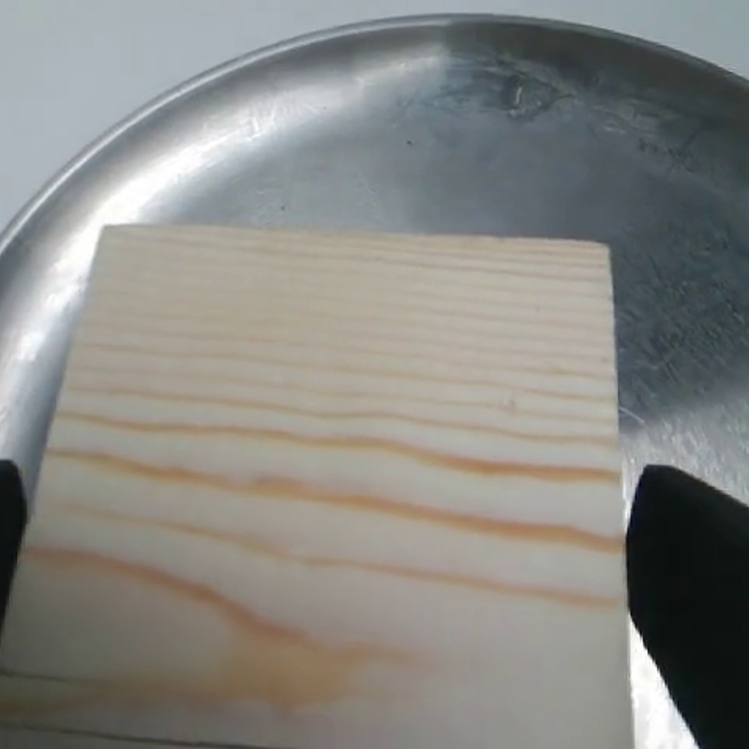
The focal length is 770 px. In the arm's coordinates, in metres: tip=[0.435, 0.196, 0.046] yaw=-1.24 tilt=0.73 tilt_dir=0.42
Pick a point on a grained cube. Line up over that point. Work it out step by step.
Grained cube: at (334, 390)
Where the gripper would land: (326, 560)
Error right in the image ≈ 0.002 m
Error up in the image ≈ 0.021 m
Image right, in the arm's axes = (cos(yaw), sin(yaw)) = (cos(-1.24), sin(-1.24)) = (0.325, -0.946)
Image up, in the arm's axes = (-sin(yaw), cos(yaw)) = (0.946, 0.325)
Move = error right × image right + error up × image up = 0.002 × (0.325, -0.946) + 0.021 × (0.946, 0.325) = (0.021, 0.005) m
Goal = tip + move = (0.435, 0.196) + (0.021, 0.005) = (0.456, 0.201) m
Distance to move = √(0.021² + 0.005²) = 0.022 m
Lined up before the move (within 0.02 m)? 0.022 ≥ 0.02, so no
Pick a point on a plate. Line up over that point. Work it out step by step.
Plate: at (693, 234)
Where the gripper would land: (326, 560)
Error right in the image ≈ 0.095 m
Error up in the image ≈ 0.092 m
Image right, in the arm's axes = (cos(yaw), sin(yaw)) = (cos(-1.24), sin(-1.24)) = (0.325, -0.946)
Image up, in the arm's axes = (-sin(yaw), cos(yaw)) = (0.946, 0.325)
Move = error right × image right + error up × image up = 0.095 × (0.325, -0.946) + 0.092 × (0.946, 0.325) = (0.118, -0.060) m
Goal = tip + move = (0.435, 0.196) + (0.118, -0.060) = (0.553, 0.136) m
Distance to move = √(0.118² + (-0.060)²) = 0.132 m
Lined up before the move (within 0.02 m)? 0.132 ≥ 0.02, so no
